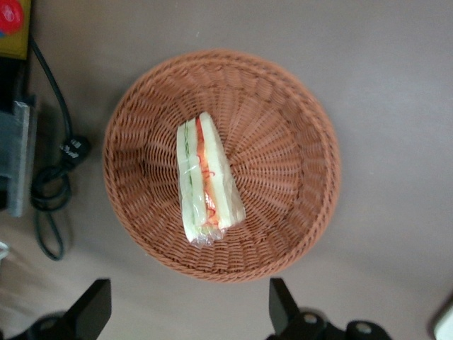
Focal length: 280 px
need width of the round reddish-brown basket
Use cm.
Probably around 29.0 centimeters.
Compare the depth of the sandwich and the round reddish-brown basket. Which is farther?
Farther: the round reddish-brown basket
